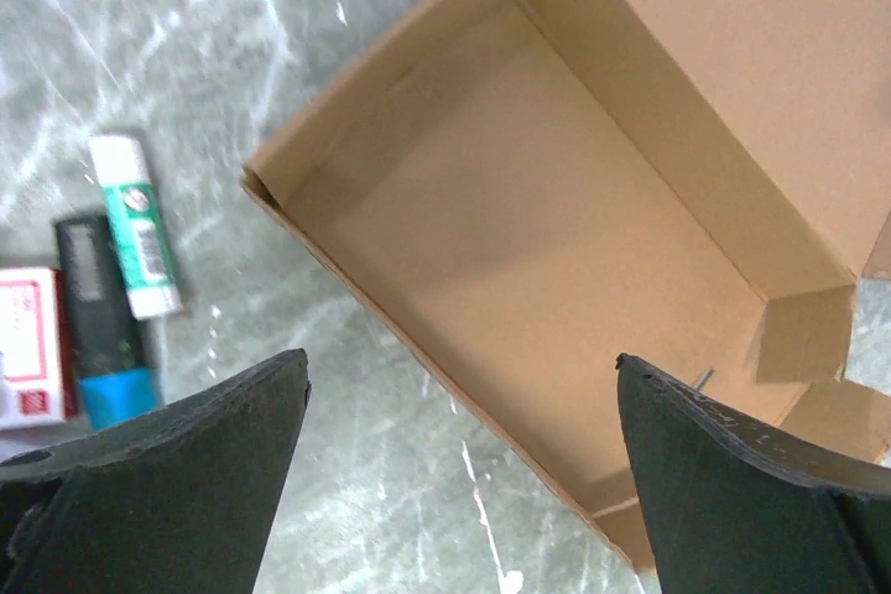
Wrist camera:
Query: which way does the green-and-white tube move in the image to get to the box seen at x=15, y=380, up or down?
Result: down
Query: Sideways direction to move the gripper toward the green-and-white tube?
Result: left
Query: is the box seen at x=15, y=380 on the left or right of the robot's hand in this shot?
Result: left
